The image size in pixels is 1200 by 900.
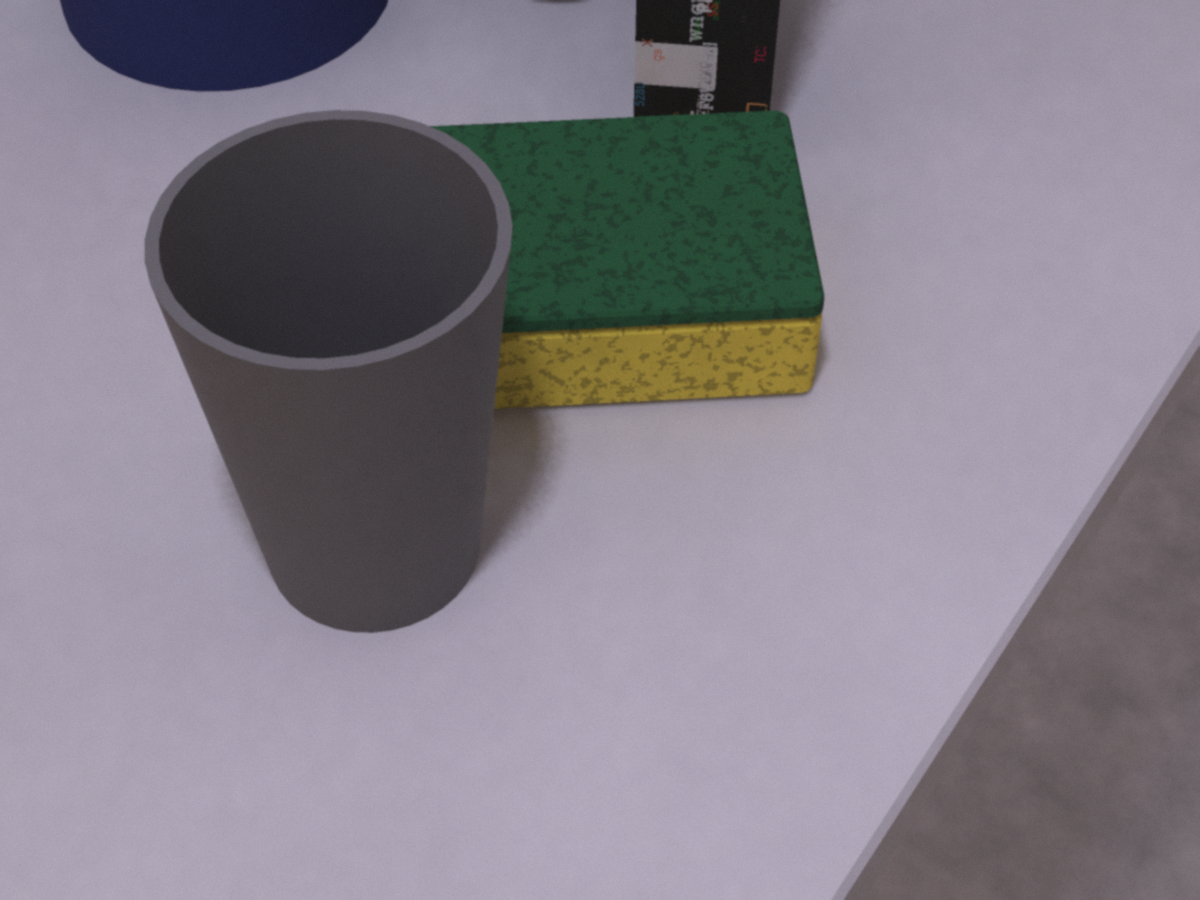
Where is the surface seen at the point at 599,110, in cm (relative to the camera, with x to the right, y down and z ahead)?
(0.0, -10.4, 59.2)

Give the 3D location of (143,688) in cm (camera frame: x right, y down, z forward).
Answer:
(-10.9, 5.7, 46.2)

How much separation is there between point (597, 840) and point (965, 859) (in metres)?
1.064

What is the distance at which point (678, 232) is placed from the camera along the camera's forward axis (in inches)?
20.00

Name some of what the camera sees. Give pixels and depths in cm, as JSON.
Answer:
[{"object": "sponge", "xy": [653, 258], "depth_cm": 50.2}]

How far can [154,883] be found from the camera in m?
0.431

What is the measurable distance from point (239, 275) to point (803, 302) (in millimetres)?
143

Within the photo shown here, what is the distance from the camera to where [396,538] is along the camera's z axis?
17.26 inches

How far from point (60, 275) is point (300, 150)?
147 mm

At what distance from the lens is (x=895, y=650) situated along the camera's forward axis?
1.542 ft

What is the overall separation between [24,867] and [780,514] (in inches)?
7.90

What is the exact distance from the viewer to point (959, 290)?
54.6 cm

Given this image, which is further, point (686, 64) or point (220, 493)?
point (686, 64)

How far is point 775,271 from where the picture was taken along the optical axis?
0.499 metres

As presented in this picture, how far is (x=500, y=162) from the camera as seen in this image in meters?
0.524

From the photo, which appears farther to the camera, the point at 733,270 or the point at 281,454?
the point at 733,270

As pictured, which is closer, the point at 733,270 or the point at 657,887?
the point at 657,887

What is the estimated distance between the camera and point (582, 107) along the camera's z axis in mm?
593
